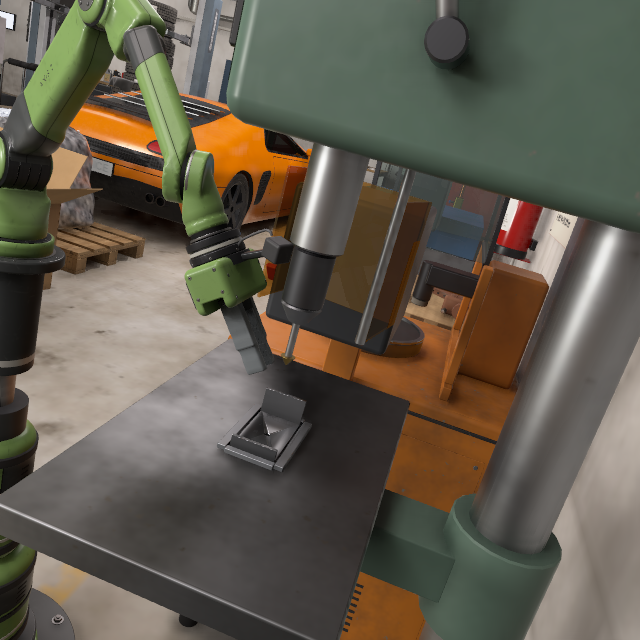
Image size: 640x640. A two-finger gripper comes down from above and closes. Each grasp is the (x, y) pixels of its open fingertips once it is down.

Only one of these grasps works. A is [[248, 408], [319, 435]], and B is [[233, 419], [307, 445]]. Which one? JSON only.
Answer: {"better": "B", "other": "slips"}

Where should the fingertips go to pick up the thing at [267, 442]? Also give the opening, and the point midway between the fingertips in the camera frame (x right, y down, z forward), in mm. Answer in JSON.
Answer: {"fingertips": [[230, 422], [305, 450]], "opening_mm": 90, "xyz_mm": [-58, 129, 669]}

